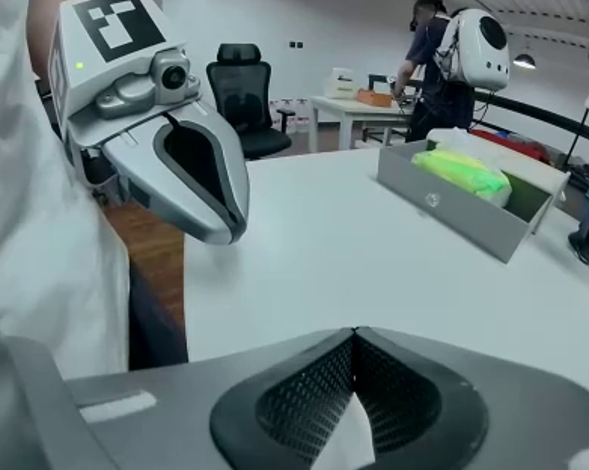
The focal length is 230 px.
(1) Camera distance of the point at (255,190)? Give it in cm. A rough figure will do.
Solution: 34 cm, roughly.
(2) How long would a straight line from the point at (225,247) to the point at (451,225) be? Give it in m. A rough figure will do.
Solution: It comes to 0.27 m.
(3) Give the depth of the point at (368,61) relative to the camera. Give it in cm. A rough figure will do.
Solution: Around 301 cm.
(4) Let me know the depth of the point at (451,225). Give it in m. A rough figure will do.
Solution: Roughly 0.24 m.
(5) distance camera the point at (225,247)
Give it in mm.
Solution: The point at (225,247) sits about 243 mm away.
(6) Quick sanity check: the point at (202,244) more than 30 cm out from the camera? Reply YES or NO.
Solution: NO
